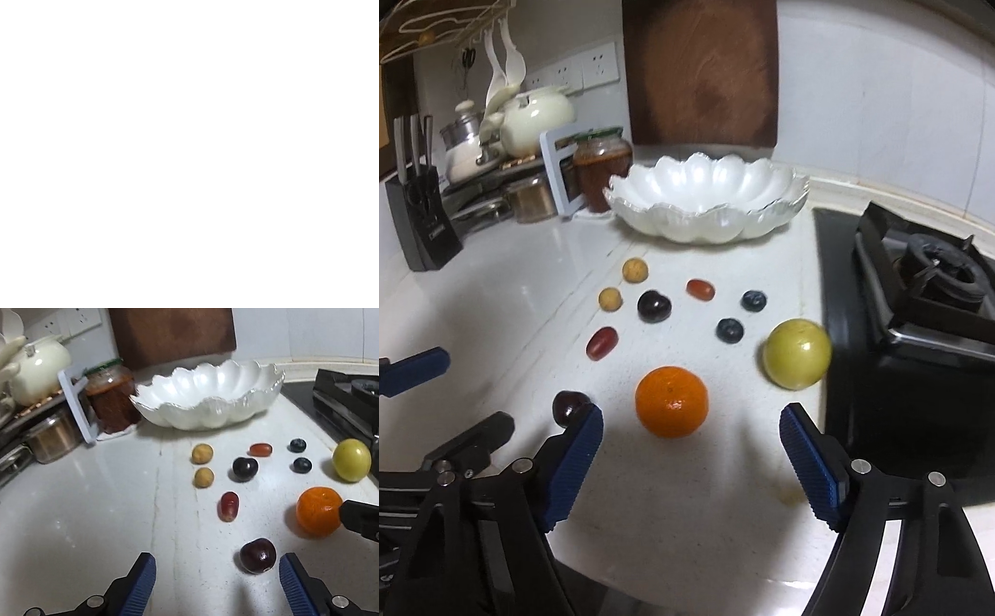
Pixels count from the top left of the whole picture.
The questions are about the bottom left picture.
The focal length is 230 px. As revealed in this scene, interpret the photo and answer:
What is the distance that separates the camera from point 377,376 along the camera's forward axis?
1.229 ft

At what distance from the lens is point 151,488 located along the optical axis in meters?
0.289

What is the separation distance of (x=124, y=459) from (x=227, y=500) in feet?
0.696

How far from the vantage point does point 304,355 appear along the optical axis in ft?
1.714

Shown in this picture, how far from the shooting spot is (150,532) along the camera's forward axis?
0.228 meters

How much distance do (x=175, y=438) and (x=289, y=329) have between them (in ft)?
1.381

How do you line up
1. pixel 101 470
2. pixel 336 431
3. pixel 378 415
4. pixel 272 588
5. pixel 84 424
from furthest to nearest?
1. pixel 84 424
2. pixel 101 470
3. pixel 336 431
4. pixel 378 415
5. pixel 272 588

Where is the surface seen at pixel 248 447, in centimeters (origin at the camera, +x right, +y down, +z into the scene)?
(8.0, -2.1, 31.5)

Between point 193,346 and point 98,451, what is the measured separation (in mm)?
305

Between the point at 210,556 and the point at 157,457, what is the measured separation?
0.628 feet

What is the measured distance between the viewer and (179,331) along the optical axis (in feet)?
1.523

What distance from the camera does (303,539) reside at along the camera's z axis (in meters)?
0.178

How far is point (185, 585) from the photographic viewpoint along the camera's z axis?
0.170 metres

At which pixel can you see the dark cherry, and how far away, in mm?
[257,555], 158 mm

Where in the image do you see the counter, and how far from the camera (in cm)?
[69,527], 26.5 cm

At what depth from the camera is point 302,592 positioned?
0.231ft

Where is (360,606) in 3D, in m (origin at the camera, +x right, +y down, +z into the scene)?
(0.127, 0.104, 0.112)

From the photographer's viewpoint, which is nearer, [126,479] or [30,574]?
[30,574]
